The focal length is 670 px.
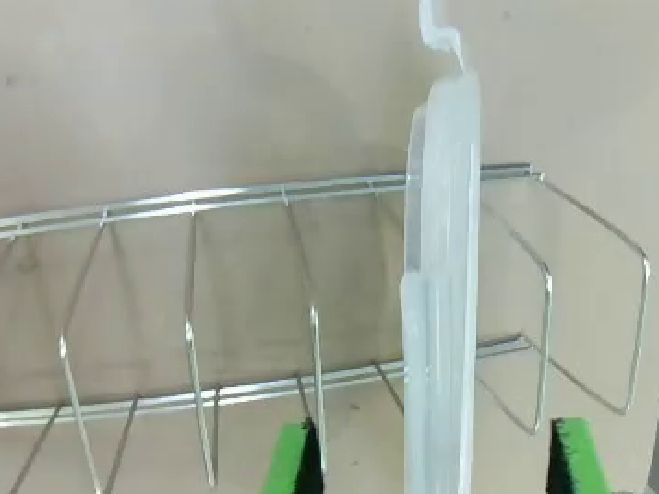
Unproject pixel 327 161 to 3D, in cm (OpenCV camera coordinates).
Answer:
(-0.1, -3.6, 27.7)

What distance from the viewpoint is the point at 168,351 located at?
29.0 cm

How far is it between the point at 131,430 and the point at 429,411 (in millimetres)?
208

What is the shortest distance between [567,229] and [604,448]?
0.139 metres

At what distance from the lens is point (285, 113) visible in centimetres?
26.8

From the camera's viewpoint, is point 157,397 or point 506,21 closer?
point 506,21

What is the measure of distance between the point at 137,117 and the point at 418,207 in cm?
16.7

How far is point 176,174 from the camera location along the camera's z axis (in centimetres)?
26.9

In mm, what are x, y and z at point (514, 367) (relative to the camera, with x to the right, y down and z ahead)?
(91, 60, 320)

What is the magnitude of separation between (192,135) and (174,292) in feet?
0.221

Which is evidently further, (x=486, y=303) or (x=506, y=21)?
(x=486, y=303)

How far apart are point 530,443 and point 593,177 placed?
0.145m

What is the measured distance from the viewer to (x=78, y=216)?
0.875ft

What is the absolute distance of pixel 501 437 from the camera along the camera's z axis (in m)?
0.332

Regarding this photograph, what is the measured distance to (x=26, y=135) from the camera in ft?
0.831

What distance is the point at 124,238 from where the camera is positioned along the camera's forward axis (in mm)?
272

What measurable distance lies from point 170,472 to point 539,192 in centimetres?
22.0

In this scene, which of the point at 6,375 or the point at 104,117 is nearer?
the point at 104,117

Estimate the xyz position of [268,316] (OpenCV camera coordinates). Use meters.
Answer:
(-0.027, 0.030, 0.292)

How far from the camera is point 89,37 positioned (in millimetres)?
247

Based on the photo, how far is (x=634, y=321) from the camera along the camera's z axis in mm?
326
